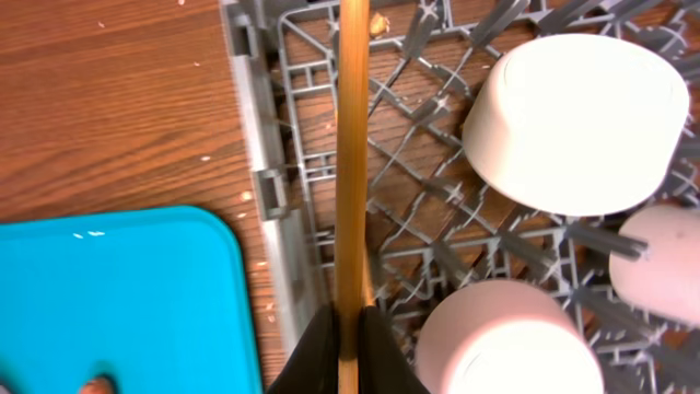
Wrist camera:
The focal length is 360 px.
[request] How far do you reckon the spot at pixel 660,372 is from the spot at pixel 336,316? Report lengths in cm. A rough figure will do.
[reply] 35 centimetres
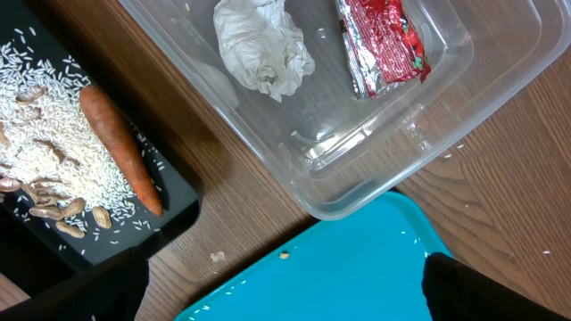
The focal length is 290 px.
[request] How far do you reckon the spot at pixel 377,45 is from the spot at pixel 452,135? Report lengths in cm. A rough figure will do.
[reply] 9 centimetres
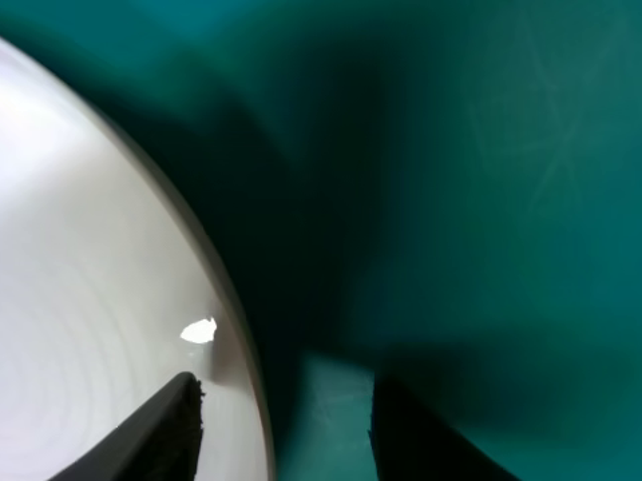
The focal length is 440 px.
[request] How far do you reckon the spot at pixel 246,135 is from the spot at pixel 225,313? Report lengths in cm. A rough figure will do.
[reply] 4 centimetres
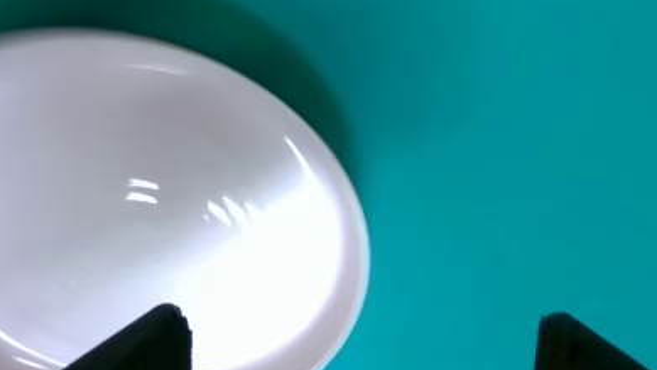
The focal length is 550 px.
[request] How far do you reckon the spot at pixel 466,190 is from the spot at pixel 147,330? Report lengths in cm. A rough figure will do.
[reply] 19 centimetres
